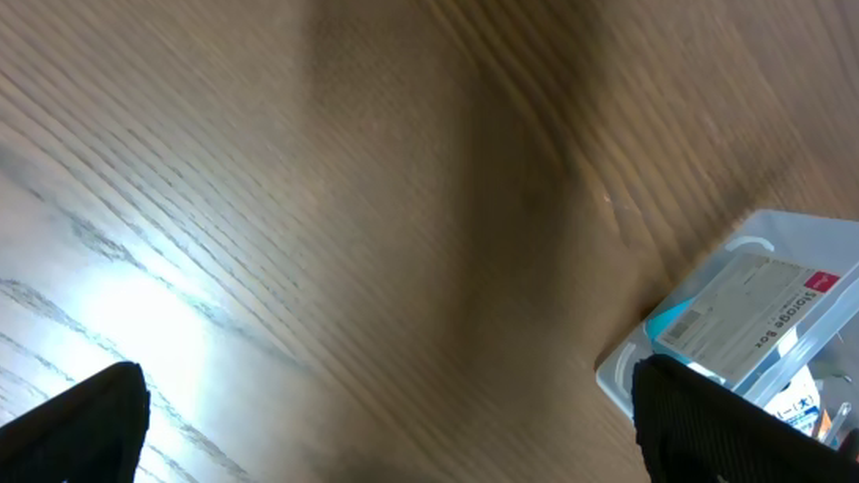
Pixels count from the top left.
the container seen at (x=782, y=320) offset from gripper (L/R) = 19.5 cm right
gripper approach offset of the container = 13.7 cm
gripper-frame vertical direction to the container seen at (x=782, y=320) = down
